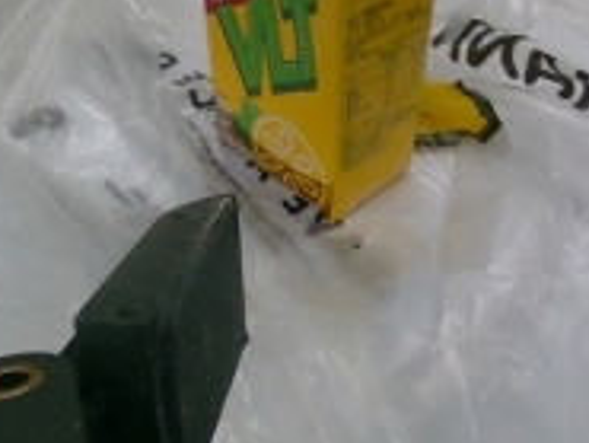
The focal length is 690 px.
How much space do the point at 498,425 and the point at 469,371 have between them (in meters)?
0.018

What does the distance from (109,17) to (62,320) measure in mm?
145

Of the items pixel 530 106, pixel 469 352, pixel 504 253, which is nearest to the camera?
pixel 469 352

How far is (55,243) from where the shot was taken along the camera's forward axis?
0.230 m

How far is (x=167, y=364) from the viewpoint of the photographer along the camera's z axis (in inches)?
2.89

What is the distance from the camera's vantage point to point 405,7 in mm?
199

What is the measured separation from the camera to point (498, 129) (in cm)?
26.4

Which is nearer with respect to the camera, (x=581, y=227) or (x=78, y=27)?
(x=581, y=227)

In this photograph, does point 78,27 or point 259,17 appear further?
point 78,27

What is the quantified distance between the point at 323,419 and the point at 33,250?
0.107m

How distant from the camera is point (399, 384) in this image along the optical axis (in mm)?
189

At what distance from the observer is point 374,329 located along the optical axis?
203mm

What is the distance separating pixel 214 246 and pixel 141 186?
0.163 m

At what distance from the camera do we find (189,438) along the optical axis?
7.8 cm

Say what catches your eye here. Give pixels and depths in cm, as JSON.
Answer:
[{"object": "carton", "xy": [313, 17], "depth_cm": 19.4}]

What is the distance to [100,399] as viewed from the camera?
0.074m

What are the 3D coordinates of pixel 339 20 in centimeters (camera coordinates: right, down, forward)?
(1.2, -5.4, 18.7)

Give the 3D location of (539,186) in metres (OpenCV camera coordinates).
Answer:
(0.090, -0.013, 0.244)
